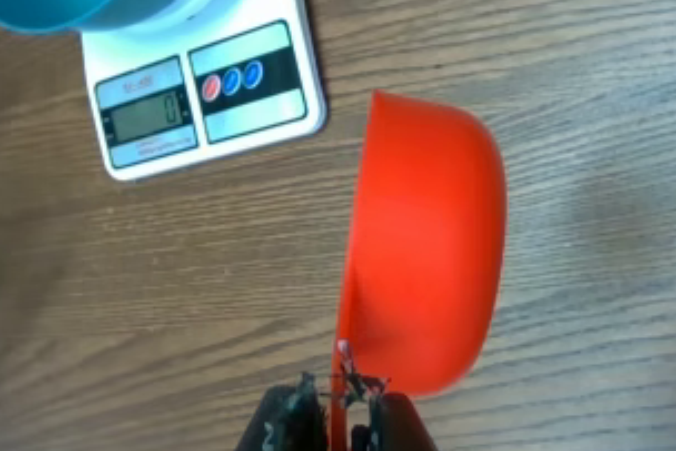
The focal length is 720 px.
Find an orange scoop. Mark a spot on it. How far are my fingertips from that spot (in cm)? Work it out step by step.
Where the fingertips would meet: at (359, 430), depth ≈ 9.5 cm
Orange scoop: at (428, 212), depth ≈ 12.5 cm
Forward = object depth - fingertip depth = 12.5 - 9.5 = 3.0 cm
Right of the fingertips ≈ 1.2 cm
Down from the fingertips ≈ -2.7 cm
Distance = √(forward² + right² + down²) = √(3.0² + 1.2² + (-2.7)²) = 4.2 cm
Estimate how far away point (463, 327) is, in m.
0.125
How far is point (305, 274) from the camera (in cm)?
40.2
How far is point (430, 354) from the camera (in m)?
0.125
